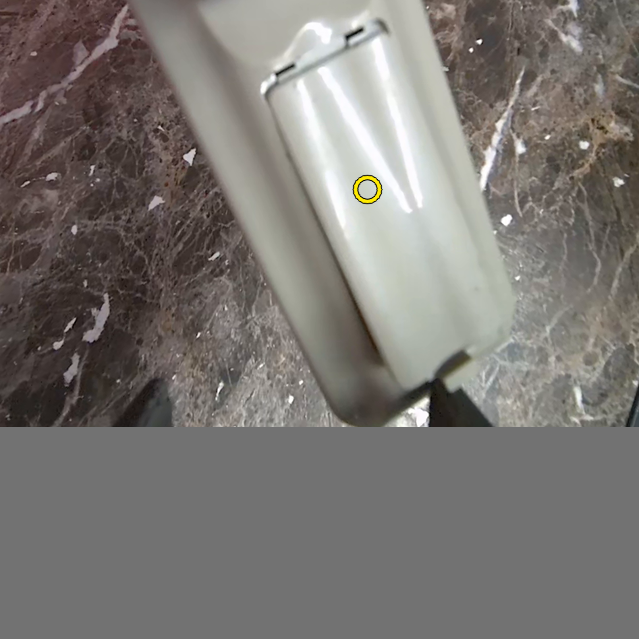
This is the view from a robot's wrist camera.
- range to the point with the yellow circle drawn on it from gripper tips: 1.9 inches.
